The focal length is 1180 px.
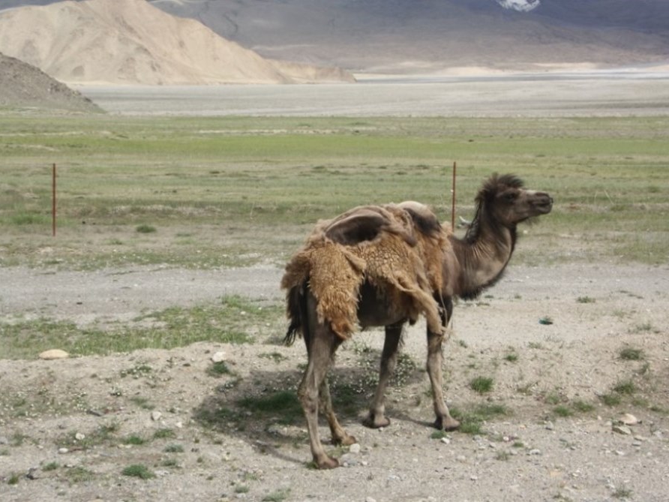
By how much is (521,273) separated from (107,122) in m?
50.7

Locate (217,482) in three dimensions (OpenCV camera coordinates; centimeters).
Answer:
(-87, 173, 882)

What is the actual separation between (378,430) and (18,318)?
19.7 feet

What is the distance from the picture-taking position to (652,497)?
8.63m

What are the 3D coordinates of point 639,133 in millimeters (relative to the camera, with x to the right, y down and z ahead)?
(14593, -5637, 56315)

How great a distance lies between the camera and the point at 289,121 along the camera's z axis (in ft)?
228

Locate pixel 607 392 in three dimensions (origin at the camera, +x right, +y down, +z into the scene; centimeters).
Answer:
(254, 131, 1098)

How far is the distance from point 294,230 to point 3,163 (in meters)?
17.5

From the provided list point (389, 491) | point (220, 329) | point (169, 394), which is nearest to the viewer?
point (389, 491)

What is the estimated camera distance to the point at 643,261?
18952 millimetres

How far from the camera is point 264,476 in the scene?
8.98m

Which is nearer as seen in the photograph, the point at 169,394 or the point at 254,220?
the point at 169,394

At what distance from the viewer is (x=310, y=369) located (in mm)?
9410

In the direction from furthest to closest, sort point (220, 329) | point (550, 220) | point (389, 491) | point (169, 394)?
point (550, 220), point (220, 329), point (169, 394), point (389, 491)

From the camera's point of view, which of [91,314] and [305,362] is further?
[91,314]

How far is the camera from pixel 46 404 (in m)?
10.2

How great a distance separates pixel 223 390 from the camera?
10655 millimetres

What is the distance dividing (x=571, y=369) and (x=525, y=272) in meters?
6.67

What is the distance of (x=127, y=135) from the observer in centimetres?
5369

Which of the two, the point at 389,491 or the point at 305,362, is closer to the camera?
the point at 389,491

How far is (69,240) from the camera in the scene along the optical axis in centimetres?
2128

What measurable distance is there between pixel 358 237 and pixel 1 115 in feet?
203

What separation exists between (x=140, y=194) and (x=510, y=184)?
1898 cm
